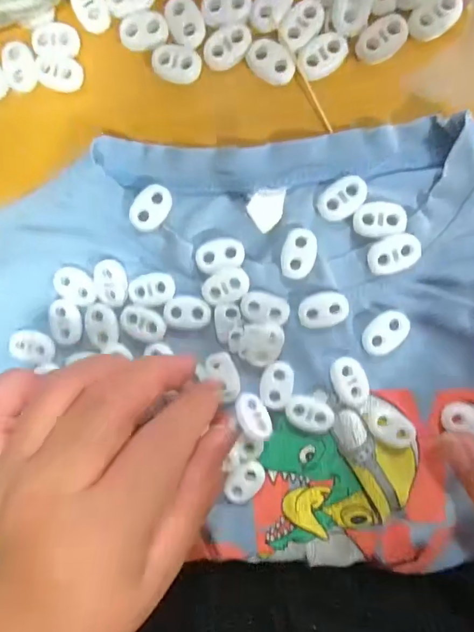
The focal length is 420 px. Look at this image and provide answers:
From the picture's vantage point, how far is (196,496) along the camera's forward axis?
16.2 cm

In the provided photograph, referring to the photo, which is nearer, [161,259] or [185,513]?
[185,513]

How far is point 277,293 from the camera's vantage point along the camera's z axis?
0.190m

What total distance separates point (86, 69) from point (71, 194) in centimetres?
5.8

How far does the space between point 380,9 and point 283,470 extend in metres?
0.208

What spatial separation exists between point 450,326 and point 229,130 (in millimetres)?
133

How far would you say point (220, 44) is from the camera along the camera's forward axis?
0.183 meters

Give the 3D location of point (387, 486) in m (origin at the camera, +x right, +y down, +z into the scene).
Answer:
(0.069, 0.078, 0.191)

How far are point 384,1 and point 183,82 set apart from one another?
0.297 ft

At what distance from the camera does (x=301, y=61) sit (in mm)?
180

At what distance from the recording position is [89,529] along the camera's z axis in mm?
136

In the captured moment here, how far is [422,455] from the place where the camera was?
193 millimetres

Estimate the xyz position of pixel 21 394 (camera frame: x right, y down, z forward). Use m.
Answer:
(-0.081, 0.029, 0.157)

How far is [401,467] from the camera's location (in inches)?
7.67

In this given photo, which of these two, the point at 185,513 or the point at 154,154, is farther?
the point at 154,154

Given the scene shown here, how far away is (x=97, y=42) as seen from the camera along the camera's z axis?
0.190 metres

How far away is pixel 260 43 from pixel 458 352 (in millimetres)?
160

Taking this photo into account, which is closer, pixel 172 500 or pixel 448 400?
pixel 172 500

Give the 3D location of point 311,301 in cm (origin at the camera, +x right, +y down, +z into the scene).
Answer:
(3.3, -0.6, 18.6)

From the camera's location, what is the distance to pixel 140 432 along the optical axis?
15.3 centimetres

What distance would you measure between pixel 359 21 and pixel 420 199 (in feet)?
0.256
